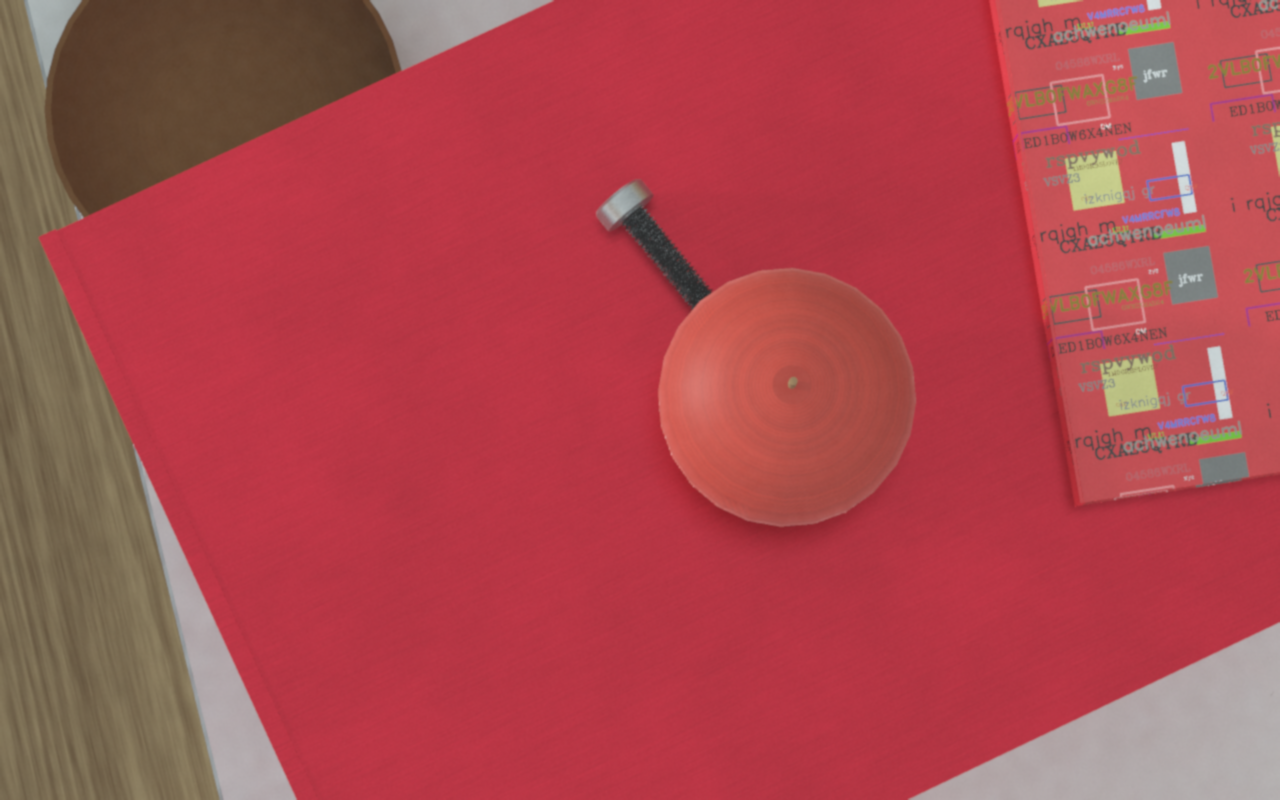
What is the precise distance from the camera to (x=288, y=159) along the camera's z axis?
3.794ft

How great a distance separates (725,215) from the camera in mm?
1155

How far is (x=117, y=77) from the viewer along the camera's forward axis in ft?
5.626

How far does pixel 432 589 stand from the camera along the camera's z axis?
1142mm

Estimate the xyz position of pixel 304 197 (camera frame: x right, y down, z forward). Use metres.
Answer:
(-0.110, -0.066, 1.155)

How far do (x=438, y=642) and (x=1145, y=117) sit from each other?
0.934 feet

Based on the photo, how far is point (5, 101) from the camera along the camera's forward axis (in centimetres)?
259.4

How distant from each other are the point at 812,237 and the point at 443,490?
0.146 m

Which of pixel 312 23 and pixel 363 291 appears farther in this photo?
pixel 312 23

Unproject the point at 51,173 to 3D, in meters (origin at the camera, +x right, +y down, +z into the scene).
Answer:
(-0.431, -0.166, 2.589)

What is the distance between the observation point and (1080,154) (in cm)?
114.2

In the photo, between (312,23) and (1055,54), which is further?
(312,23)

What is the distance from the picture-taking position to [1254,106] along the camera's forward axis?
114.3 cm

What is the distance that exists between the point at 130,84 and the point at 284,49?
0.251 ft

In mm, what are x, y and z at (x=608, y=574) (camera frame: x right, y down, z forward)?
(-10, 56, 1143)

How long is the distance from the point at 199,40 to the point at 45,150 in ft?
2.927

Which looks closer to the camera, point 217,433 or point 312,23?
point 217,433

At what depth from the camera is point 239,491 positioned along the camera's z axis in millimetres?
1145

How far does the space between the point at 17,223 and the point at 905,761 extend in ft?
5.136

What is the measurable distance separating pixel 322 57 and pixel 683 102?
591 mm

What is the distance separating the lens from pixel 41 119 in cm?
259.3
